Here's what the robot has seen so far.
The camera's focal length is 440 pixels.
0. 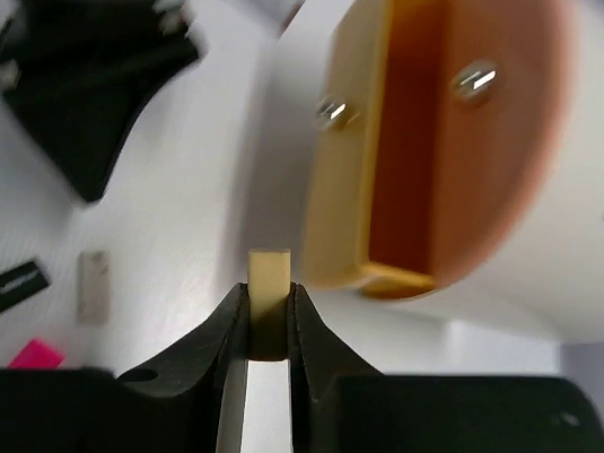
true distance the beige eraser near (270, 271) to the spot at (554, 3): 209 mm
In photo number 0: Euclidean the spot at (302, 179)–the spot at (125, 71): 237 mm
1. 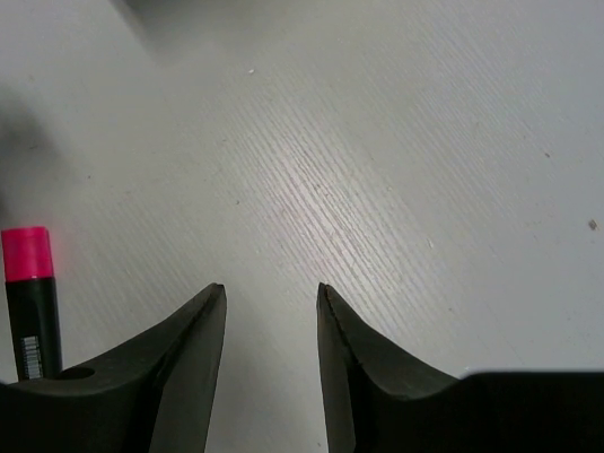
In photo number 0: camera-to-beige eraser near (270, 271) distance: 136 mm
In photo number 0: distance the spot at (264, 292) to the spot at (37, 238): 273 mm
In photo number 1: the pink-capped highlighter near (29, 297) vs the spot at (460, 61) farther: the spot at (460, 61)
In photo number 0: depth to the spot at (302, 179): 438 mm
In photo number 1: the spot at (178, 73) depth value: 299 mm
